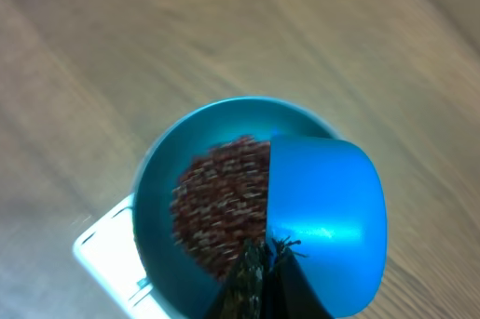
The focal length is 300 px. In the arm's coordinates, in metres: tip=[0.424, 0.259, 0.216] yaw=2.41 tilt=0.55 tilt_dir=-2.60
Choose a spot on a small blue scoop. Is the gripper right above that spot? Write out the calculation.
Small blue scoop: at (328, 220)
Spot straight below the gripper: (239, 209)
Gap right in the picture ≈ 0.022 m
Gap up in the picture ≈ 0.012 m (measured in the arm's xy plane; from this camera angle, the point appears below the landing spot)
Picture right, in the arm's axes = (cos(yaw), sin(yaw)) = (cos(2.41), sin(2.41)) = (-0.744, 0.668)
Picture up, in the arm's axes = (-sin(yaw), cos(yaw)) = (-0.668, -0.744)
Move = gap right * picture right + gap up * picture up = 0.022 * (-0.744, 0.668) + 0.012 * (-0.668, -0.744) = (-0.024, 0.006) m
Goal = tip + move = (0.424, 0.259) + (-0.024, 0.006) = (0.400, 0.265) m
Length of the move = sqrt((-0.024)^2 + 0.006^2) = 0.025 m
Lined up (within 0.02 m)? 0.025 >= 0.02, so no
